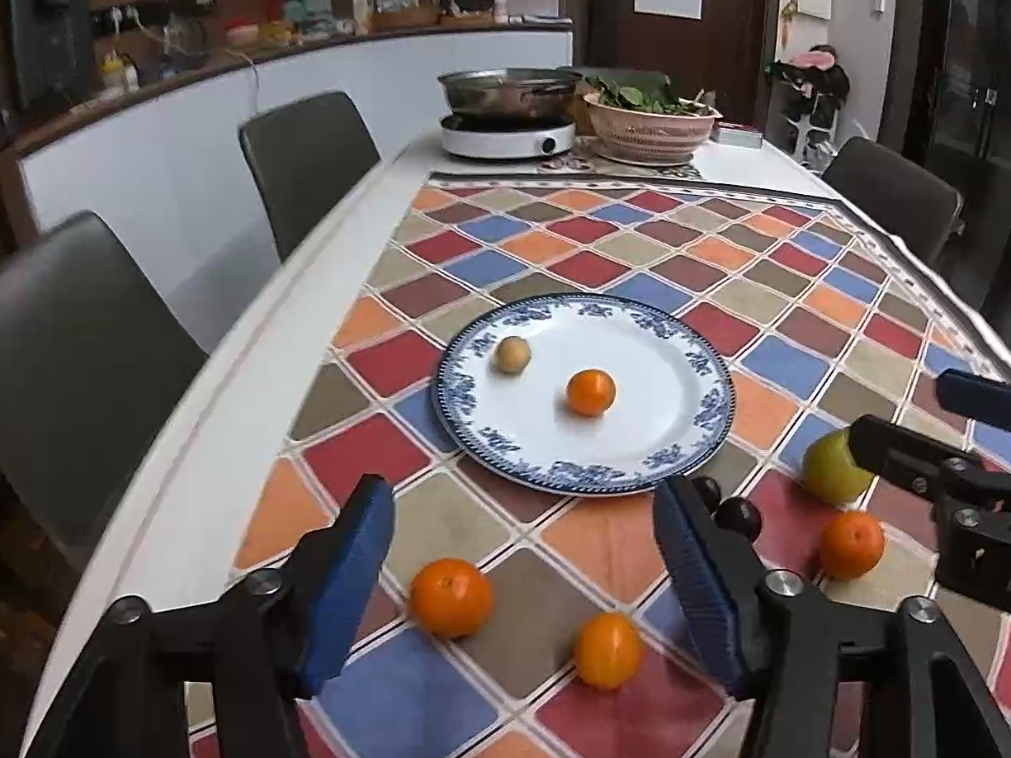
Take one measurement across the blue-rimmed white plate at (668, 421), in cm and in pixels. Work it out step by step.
Physical size ≈ 21.8 cm
Opposite edges: (431, 384), (734, 404)
Size in pixels = √((734 − 431)² + (404 − 384)²) = 304 px
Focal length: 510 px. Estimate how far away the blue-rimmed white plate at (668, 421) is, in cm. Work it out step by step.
Depth = focal length × physical size / size in pixels = 510 × 21.8 / 304 = 36.6 cm
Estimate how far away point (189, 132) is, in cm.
89.1
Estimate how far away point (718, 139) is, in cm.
104.9
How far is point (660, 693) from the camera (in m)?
0.20
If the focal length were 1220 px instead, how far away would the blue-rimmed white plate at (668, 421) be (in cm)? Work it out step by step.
Depth = focal length × physical size / size in pixels = 1220 × 21.8 / 304 = 87.5 cm
